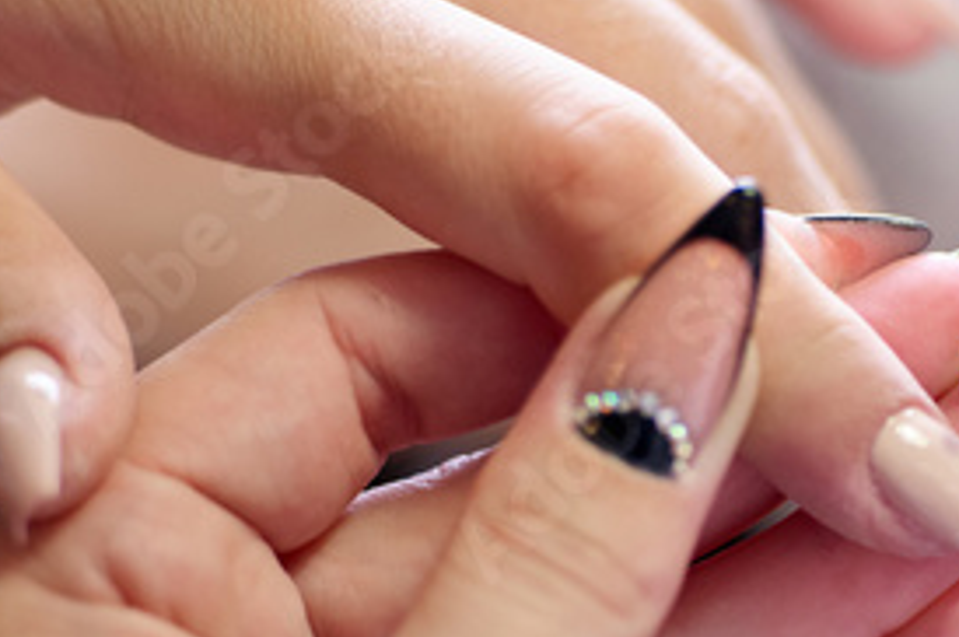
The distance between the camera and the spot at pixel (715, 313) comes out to 0.185 m.
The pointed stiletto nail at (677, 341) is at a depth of 0.184 m.
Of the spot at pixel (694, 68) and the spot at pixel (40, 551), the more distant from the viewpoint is the spot at pixel (694, 68).
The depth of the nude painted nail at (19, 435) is 0.190 m.
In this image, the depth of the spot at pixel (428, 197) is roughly 0.214 m.
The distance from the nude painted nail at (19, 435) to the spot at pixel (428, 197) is 0.045 m.
